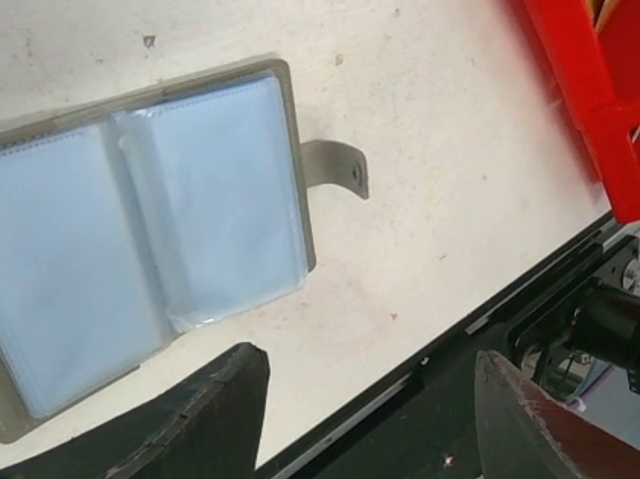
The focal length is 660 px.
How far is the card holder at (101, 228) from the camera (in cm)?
26.3
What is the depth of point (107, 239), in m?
0.244
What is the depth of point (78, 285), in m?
0.240
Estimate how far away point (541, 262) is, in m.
0.516
